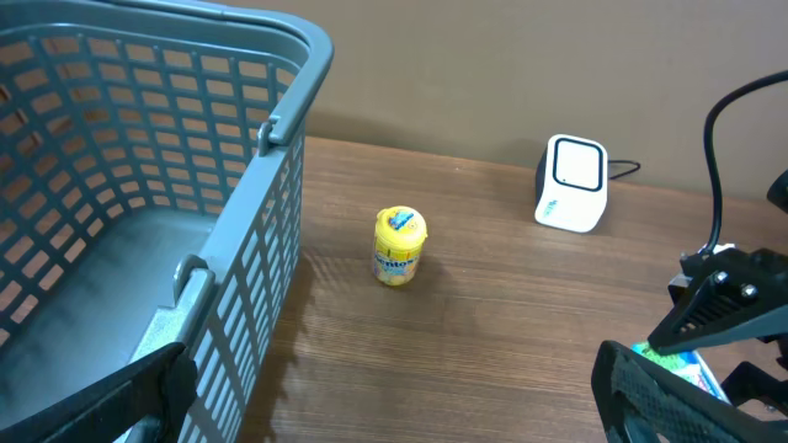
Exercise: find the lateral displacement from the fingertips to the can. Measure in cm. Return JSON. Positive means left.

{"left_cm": -0.7}

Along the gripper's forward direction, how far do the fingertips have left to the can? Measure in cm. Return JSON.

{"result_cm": 31.8}

